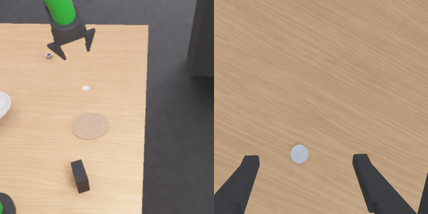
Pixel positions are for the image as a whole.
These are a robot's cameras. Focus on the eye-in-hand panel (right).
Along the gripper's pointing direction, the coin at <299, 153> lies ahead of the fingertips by 9.7cm.
